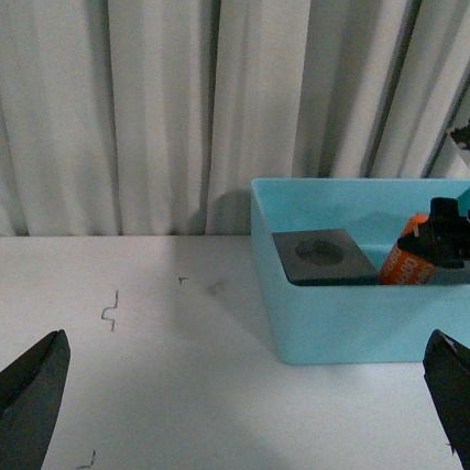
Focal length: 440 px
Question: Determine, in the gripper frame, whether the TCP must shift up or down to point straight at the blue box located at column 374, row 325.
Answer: Down.

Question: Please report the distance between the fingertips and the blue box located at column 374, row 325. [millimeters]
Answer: 343 mm.

